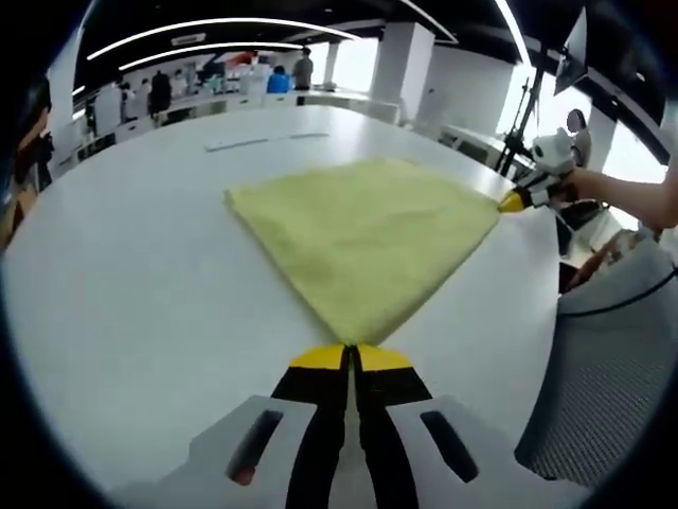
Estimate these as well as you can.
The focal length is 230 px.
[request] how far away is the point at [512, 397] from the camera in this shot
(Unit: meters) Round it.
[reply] 0.10 meters
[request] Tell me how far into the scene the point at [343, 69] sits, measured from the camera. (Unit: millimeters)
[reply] 4328 millimeters
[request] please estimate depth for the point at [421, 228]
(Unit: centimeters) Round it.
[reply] 23 centimeters
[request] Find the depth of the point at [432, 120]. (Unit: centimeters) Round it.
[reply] 405 centimeters
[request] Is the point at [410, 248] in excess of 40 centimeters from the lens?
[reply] No
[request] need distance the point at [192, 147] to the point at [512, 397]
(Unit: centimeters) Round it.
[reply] 60 centimeters
